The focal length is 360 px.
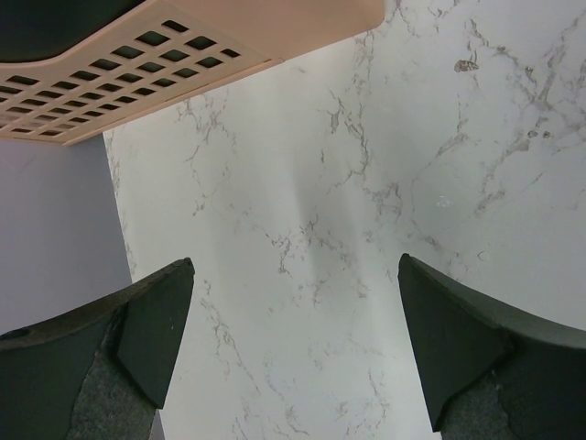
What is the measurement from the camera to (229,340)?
26.6cm

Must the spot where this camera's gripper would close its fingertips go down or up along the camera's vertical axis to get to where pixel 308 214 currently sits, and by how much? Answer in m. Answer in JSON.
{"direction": "up", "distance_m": 0.023}

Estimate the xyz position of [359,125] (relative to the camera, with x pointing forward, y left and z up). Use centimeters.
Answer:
(20.4, -3.5, 5.5)

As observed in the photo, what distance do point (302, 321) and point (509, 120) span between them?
0.532ft

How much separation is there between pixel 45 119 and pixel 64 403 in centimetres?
28.6

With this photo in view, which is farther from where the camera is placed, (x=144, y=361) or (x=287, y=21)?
(x=287, y=21)

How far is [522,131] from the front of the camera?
6.51 inches

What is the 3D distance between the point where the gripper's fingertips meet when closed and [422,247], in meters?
0.081

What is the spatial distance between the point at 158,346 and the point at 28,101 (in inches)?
8.88

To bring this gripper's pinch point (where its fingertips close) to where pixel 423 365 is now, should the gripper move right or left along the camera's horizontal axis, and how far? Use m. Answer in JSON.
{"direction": "right", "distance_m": 0.044}

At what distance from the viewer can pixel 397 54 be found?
0.623ft

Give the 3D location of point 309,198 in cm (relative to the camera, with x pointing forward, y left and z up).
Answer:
(22.3, -0.7, 1.4)

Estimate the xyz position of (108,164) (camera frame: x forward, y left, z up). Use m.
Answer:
(0.324, 0.173, 0.052)

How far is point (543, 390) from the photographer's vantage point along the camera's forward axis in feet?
0.202

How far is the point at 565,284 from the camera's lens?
0.162 meters

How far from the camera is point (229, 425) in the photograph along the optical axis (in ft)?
0.898

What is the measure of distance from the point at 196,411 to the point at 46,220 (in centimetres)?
21.6

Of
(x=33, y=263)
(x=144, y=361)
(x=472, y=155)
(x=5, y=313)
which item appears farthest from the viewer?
(x=33, y=263)

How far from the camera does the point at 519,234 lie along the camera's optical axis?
0.556 feet

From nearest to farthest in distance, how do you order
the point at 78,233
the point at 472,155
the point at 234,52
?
the point at 472,155
the point at 234,52
the point at 78,233

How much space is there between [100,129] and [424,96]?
0.898 ft

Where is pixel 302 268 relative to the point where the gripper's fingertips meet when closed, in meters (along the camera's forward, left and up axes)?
(0.080, -0.004, -0.011)

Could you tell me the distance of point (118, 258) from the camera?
323 mm

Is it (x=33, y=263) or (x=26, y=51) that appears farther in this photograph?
(x=33, y=263)

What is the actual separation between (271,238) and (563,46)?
0.181 metres

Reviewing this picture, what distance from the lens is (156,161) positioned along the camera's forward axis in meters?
0.289

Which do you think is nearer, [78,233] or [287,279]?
[287,279]
